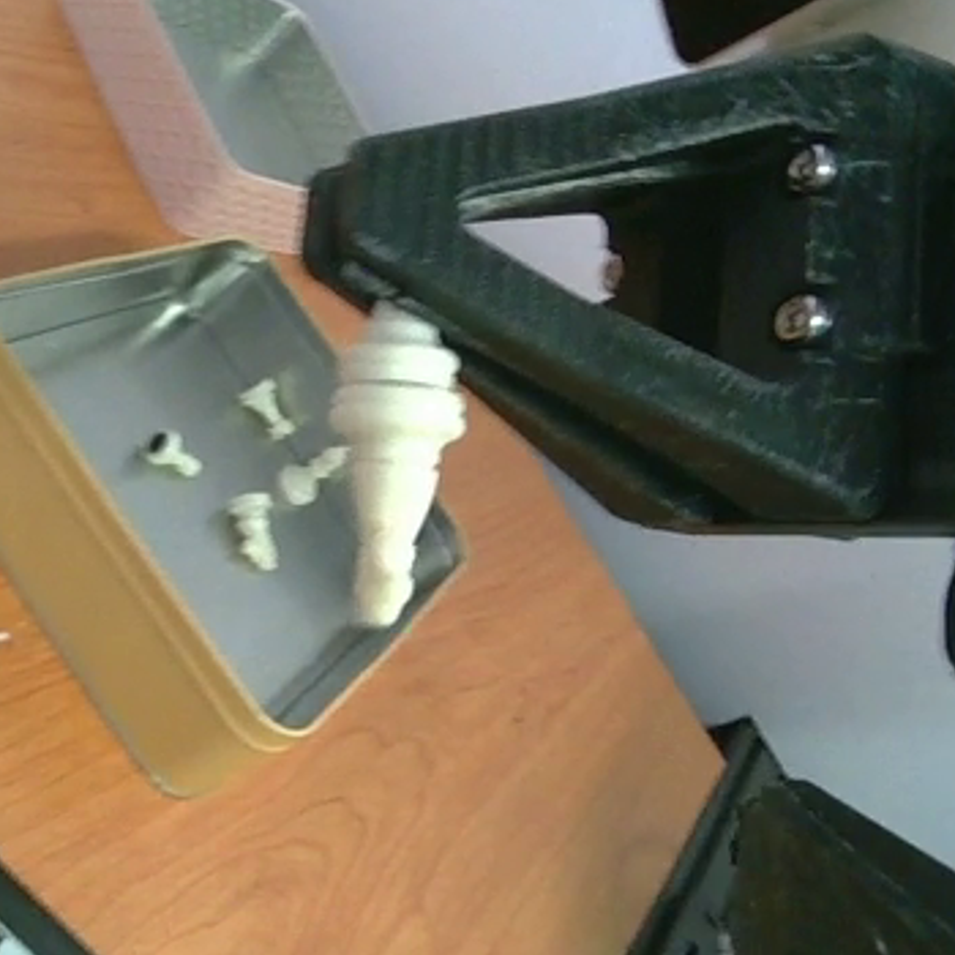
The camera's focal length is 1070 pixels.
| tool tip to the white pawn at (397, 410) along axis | 54 mm. |
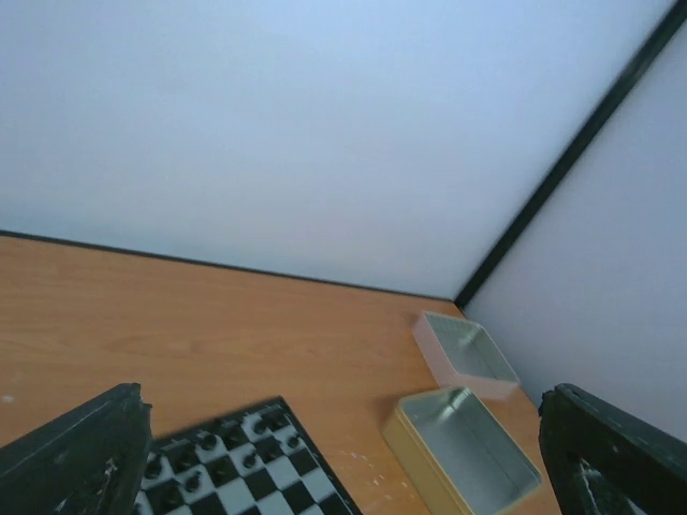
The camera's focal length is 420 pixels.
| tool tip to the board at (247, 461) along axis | 254 mm. |
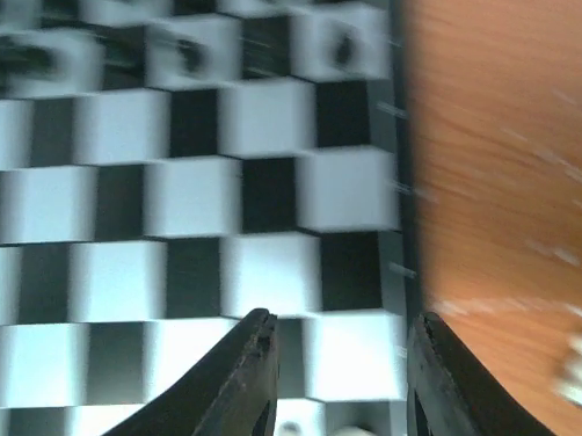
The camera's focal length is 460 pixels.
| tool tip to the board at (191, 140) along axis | 104 mm. |
